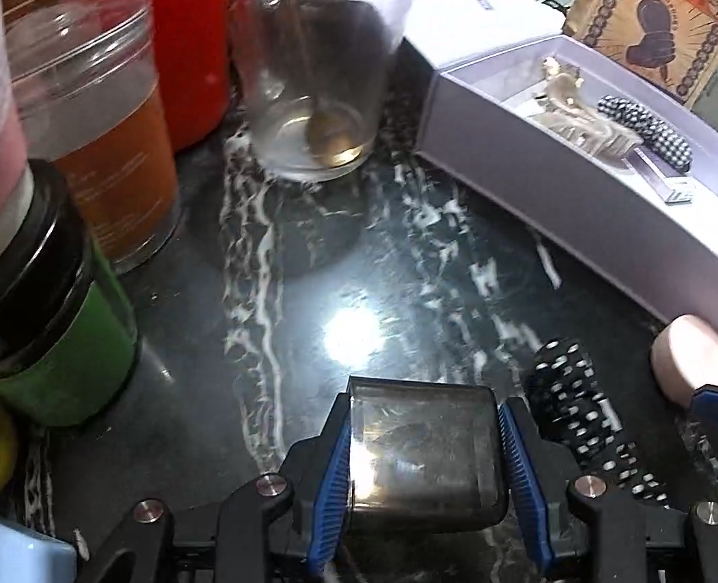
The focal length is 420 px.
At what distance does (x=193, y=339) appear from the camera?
16.8cm

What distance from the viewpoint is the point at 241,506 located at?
75 mm

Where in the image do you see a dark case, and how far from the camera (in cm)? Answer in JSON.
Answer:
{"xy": [424, 464], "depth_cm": 9.6}

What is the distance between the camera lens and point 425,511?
0.090 meters

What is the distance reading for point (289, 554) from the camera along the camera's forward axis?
0.067 meters

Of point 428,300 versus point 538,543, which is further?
point 428,300

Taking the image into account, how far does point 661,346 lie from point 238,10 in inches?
10.23

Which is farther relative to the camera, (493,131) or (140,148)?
(493,131)

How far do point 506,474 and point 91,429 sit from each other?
155mm

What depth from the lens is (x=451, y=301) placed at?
19.2 centimetres

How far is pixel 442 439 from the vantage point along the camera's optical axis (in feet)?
0.330

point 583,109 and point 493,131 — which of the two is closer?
point 493,131

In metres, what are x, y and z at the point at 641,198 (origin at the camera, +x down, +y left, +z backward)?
(-0.047, -0.137, -0.168)

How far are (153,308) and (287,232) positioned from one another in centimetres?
7.6

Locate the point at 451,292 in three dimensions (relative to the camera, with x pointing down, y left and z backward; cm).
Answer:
(0.0, -4.4, -19.5)

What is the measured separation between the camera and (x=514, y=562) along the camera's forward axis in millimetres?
125

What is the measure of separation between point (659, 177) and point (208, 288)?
324mm

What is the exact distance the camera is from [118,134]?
136 mm
